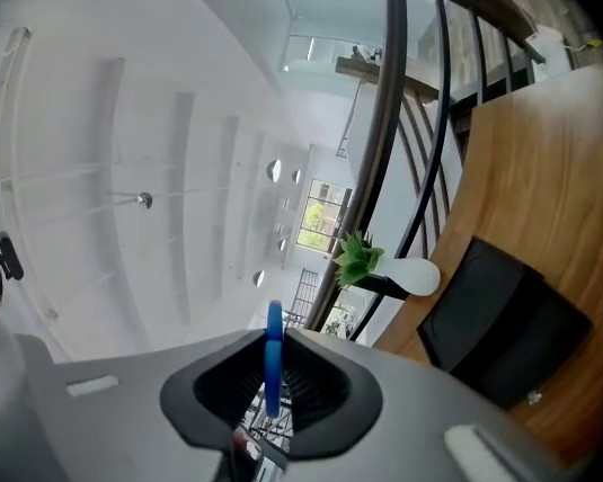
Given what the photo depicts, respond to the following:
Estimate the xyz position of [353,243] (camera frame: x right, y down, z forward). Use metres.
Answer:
(0.138, 0.007, 0.453)

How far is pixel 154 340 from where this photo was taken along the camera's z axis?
2.694m

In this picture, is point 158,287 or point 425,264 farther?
point 158,287

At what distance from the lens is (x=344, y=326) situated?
18.969 ft

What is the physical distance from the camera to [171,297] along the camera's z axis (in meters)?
3.150

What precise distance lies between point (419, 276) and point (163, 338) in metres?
4.963

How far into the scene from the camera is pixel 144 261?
2326 mm

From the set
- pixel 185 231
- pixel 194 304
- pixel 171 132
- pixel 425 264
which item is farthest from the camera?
pixel 194 304

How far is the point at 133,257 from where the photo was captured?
6.795ft

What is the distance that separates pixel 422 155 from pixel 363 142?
0.663 metres

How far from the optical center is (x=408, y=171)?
1.714 m

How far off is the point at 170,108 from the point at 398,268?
3.613 m

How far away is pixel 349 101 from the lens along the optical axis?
261.0 cm

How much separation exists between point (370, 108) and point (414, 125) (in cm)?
51.9

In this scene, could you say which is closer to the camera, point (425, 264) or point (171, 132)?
point (425, 264)

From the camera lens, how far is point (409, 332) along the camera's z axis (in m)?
0.476

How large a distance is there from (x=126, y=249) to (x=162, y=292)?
4.533ft

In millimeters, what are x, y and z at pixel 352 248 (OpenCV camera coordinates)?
(136, 19, 455)

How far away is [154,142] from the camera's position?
1918mm

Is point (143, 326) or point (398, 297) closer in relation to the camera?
point (398, 297)

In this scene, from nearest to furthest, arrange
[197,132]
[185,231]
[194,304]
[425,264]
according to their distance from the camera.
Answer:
[425,264] → [197,132] → [185,231] → [194,304]

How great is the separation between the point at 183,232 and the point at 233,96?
112.67 inches

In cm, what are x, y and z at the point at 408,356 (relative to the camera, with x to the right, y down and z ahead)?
(34.1, 34.7, 43.0)
